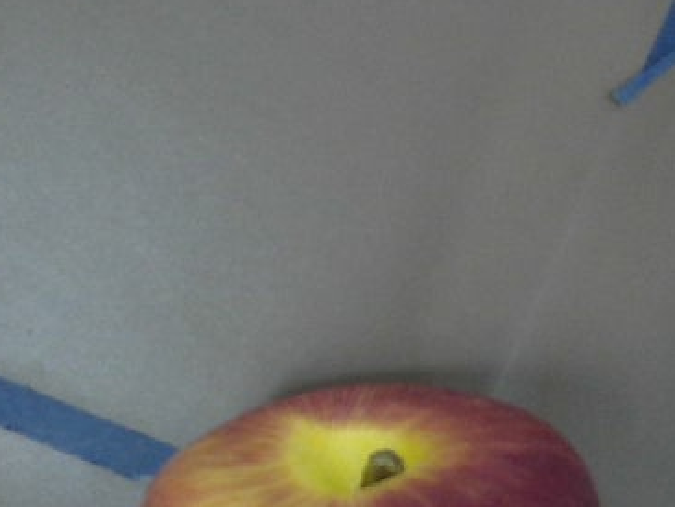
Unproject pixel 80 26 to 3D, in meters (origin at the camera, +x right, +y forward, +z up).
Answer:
(-0.049, 0.166, 0.044)

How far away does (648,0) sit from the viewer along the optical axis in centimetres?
16.3

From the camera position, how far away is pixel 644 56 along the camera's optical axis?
0.536 ft

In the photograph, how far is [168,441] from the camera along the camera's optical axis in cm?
17.2

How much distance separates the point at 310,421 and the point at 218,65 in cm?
7.0

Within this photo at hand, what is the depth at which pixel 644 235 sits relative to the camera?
0.166m

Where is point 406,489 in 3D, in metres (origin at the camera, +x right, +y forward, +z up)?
(0.011, 0.132, -0.037)

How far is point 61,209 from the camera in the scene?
16.9cm

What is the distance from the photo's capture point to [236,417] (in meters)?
0.161

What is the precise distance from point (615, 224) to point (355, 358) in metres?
0.056

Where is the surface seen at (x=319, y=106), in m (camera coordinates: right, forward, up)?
(-0.003, 0.166, 0.028)

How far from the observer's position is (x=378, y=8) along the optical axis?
16.4 cm

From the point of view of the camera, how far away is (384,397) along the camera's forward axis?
158mm

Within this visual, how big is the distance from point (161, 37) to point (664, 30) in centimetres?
9.4

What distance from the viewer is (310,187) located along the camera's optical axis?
167 millimetres

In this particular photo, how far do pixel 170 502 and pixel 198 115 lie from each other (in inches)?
2.88

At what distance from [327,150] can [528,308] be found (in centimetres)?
4.9
